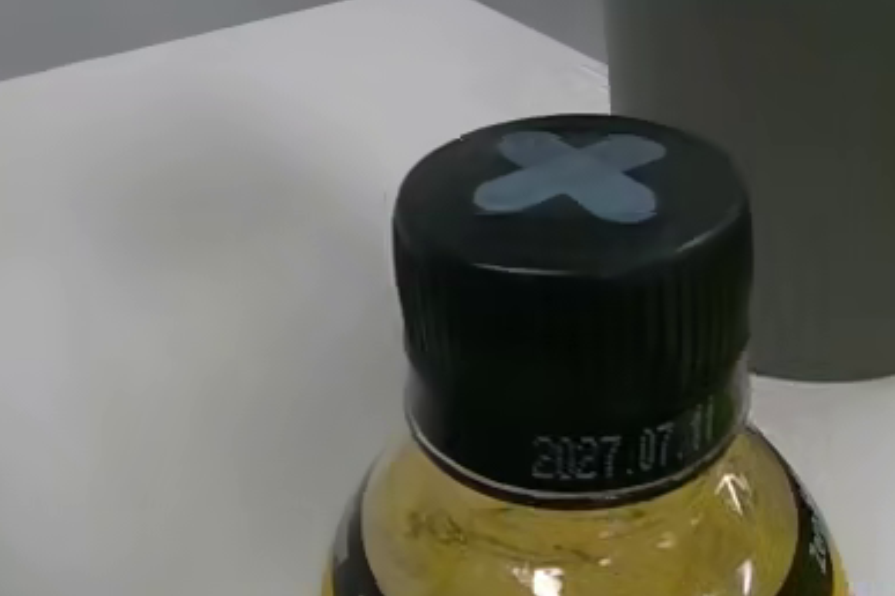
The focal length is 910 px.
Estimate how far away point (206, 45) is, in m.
0.748
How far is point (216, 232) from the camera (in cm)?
50.1
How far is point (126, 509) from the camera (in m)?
0.337
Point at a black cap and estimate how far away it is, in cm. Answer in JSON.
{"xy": [556, 301], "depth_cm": 6.8}
